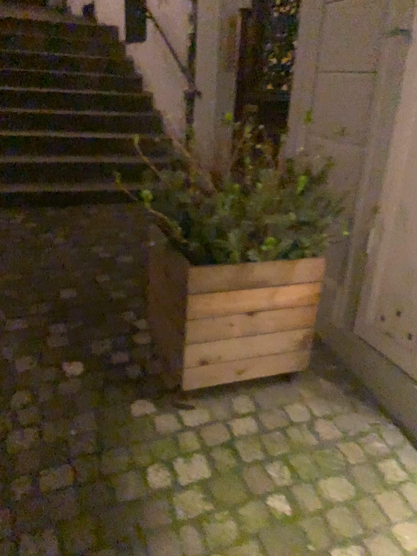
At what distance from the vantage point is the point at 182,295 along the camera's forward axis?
158 centimetres

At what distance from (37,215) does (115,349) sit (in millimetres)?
1865

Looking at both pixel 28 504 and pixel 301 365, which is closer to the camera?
pixel 28 504

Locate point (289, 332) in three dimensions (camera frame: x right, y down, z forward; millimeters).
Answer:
(302, 225, 1738)

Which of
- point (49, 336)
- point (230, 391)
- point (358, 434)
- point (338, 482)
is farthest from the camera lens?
point (49, 336)

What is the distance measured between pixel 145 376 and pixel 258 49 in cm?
214

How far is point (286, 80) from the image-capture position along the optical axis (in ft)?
8.61

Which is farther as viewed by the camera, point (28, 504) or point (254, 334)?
point (254, 334)

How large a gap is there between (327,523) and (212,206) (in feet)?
3.44

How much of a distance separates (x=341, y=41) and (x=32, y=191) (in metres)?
2.64

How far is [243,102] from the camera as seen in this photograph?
304 cm

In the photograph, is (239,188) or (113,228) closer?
(239,188)

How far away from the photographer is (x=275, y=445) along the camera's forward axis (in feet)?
5.18

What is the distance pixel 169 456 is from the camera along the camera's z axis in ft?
5.00

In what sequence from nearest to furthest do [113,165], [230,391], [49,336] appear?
[230,391]
[49,336]
[113,165]

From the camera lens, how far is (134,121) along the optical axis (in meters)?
4.51

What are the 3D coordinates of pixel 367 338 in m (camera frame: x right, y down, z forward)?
(0.63, 0.27, 1.86)

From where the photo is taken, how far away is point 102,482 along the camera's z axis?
143 cm

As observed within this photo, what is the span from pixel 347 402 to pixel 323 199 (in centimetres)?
77

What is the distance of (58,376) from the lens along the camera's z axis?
1.85m

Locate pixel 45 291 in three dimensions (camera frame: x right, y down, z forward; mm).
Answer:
(-843, 100, 2430)

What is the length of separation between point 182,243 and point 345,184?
74 centimetres

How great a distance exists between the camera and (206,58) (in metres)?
3.24
